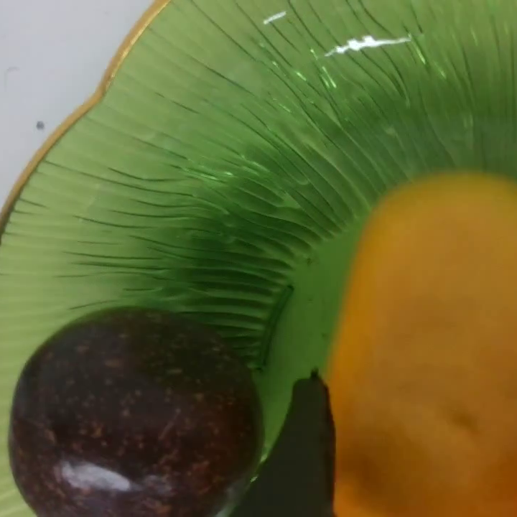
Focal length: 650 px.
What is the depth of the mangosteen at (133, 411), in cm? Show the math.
True span ≈ 6.2 cm
Edges: (11, 411), (259, 411)
Span in pixels = 259 - 11 = 248 px
Depth = focal length * true span / span in pixels = 650 * 6.2 / 248 = 16.2 cm
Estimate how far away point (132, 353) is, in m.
0.158
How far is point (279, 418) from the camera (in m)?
0.204
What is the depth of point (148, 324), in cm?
16.6
